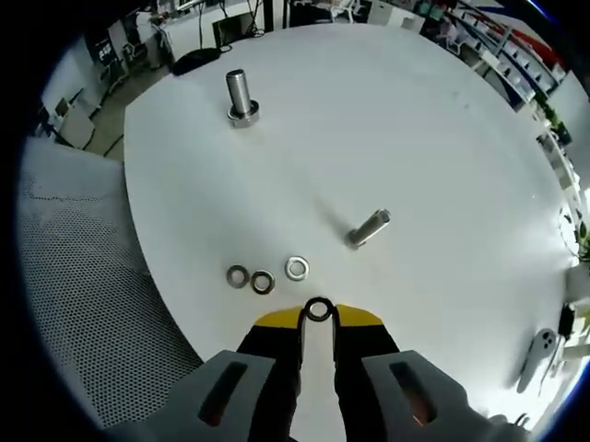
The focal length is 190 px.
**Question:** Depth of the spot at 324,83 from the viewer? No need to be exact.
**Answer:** Approximately 0.23 m

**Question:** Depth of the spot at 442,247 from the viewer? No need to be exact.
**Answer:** Approximately 0.16 m

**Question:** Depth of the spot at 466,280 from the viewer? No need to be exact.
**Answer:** Approximately 0.15 m

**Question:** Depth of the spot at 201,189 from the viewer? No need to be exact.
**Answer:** Approximately 0.16 m

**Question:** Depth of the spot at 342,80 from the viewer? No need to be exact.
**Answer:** Approximately 0.23 m

